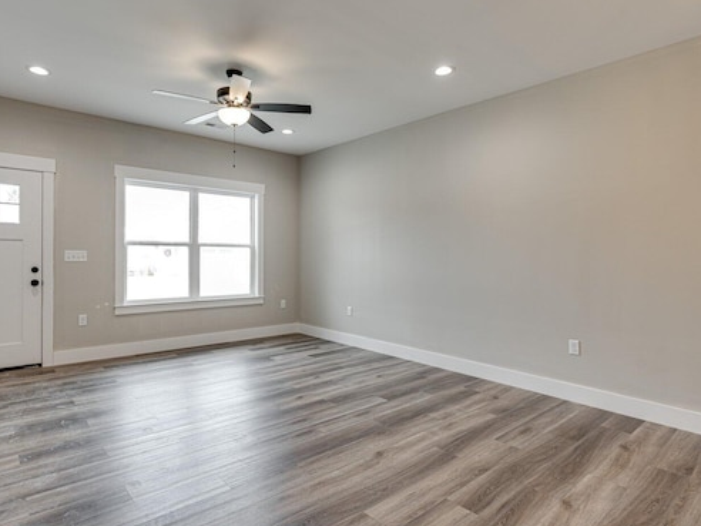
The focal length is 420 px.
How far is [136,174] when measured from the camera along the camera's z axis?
497 cm

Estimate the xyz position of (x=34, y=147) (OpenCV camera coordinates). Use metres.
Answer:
(-3.36, -1.23, 4.30)

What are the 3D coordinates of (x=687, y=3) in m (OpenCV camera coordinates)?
(2.06, -1.59, 2.69)

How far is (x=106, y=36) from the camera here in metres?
2.93

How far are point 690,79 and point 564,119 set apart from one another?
843 millimetres

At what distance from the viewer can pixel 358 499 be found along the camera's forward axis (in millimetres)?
2149

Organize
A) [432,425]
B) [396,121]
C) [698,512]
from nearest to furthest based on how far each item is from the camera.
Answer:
[698,512] < [432,425] < [396,121]

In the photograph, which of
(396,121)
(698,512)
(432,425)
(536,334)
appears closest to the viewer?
(698,512)

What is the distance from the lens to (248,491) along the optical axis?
7.17ft

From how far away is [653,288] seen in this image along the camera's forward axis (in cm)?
333

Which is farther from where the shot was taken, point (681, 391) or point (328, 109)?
point (328, 109)

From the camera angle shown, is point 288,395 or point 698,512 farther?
point 288,395

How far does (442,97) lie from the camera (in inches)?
166

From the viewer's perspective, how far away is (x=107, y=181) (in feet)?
15.7

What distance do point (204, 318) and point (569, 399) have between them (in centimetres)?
429

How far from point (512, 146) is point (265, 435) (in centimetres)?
336

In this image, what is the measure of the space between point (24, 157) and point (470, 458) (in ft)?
16.3

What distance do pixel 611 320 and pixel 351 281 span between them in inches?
121

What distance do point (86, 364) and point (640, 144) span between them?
565 cm

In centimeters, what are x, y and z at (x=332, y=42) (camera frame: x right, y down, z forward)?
(-14, -163, 309)

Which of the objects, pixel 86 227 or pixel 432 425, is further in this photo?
pixel 86 227

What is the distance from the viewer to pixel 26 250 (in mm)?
4253

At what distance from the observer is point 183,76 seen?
11.8ft
